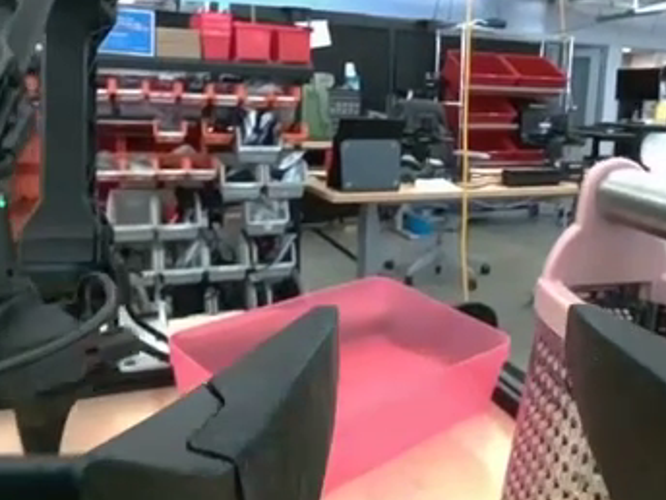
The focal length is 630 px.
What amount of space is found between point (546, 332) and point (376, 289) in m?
0.42

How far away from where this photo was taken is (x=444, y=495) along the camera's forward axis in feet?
1.47

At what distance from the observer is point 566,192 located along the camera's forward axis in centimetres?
245.7

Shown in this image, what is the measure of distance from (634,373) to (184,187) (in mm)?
2132

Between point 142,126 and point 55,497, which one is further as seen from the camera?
point 142,126

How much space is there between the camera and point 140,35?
2.04 meters

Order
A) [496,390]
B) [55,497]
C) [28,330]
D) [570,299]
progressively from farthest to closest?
[496,390] > [28,330] > [570,299] > [55,497]

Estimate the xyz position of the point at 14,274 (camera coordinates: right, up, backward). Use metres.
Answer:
(-0.185, -0.014, -0.383)

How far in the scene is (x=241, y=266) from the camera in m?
2.23

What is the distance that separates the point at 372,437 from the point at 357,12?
4.83 m

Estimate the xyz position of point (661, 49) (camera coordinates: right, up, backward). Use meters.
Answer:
(2.619, 1.598, -4.678)

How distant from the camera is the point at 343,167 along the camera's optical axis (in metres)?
2.19

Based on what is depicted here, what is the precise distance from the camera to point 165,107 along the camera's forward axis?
2.13 m

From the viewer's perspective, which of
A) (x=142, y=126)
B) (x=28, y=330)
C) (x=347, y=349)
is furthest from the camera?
(x=142, y=126)

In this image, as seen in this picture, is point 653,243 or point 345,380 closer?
point 653,243

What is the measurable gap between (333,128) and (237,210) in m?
0.46

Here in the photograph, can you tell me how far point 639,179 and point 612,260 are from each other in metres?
0.04

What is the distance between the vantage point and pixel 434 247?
3.75m

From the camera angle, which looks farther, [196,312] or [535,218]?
[535,218]

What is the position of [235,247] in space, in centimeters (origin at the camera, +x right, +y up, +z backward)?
(-33.5, 1.3, -223.0)

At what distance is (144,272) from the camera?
2134 mm

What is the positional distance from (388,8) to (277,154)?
3203 millimetres

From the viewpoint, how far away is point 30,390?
1.274 ft
